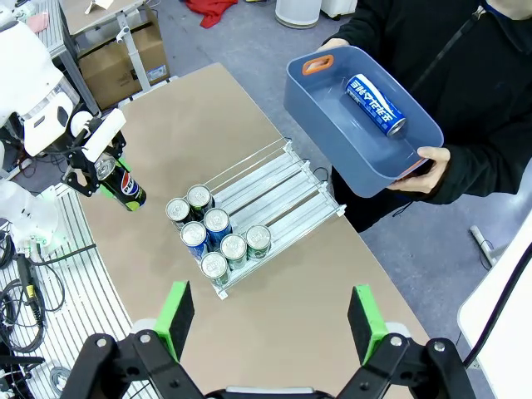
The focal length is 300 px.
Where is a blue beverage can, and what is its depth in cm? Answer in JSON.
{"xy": [193, 232], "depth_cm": 57.7}
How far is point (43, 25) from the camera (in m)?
1.252
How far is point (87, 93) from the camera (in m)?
1.605
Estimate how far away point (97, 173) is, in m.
0.447
